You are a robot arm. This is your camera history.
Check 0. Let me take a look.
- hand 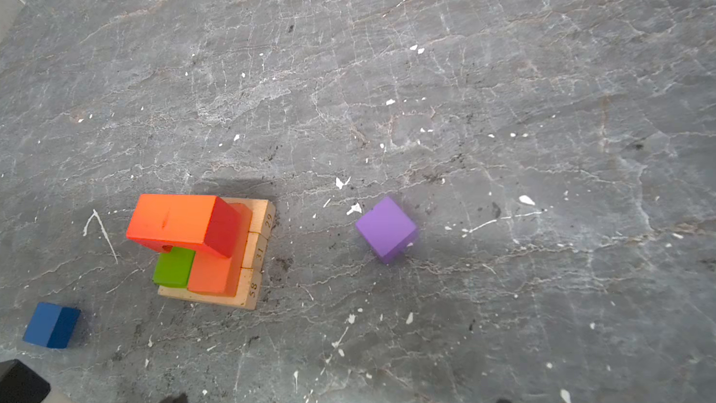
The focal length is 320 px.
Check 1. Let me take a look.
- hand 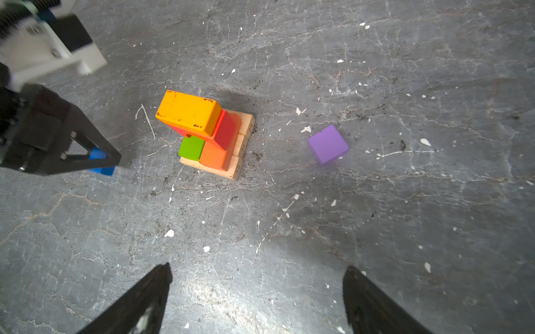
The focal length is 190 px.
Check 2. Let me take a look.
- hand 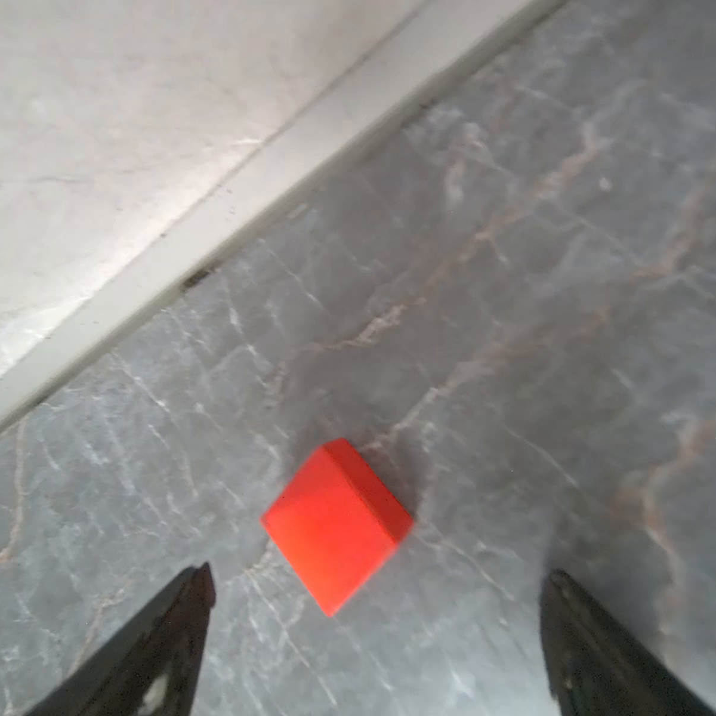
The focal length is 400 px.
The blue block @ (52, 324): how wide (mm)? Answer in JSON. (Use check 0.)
{"value_mm": 34}
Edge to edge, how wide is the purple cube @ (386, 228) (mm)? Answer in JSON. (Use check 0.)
{"value_mm": 30}
